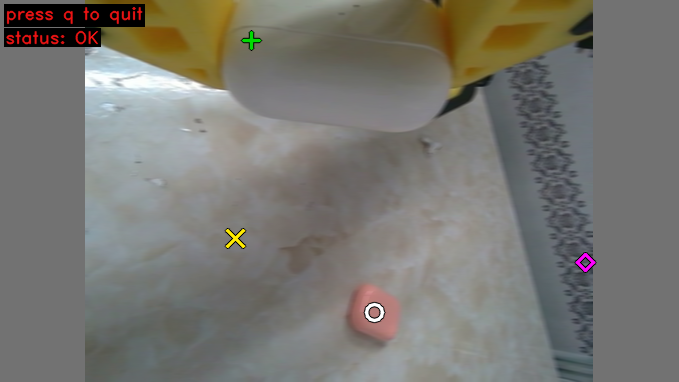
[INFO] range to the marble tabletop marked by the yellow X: 238 millimeters
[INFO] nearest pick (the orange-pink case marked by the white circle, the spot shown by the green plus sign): the spot shown by the green plus sign
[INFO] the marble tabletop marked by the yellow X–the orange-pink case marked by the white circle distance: 147 millimeters
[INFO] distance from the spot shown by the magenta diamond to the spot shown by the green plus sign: 763 millimeters
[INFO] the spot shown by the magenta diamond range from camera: 610 millimeters
